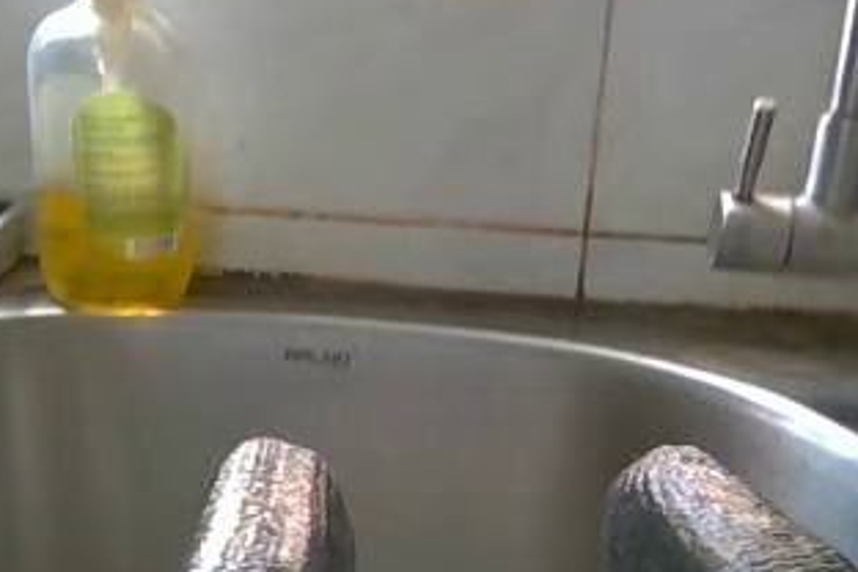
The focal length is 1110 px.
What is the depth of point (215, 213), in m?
0.555
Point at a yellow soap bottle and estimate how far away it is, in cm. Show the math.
Location: (111, 155)
Opposite edges: (31, 88), (177, 81)
Size in the image = √((177 - 31)² + (88 - 81)²) = 146 px
True size ≈ 6.5 cm
Depth = focal length · true size / size in the image = 1110 · 6.5 / 146 = 49.4 cm
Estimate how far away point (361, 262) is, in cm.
55.4
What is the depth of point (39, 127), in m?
0.495
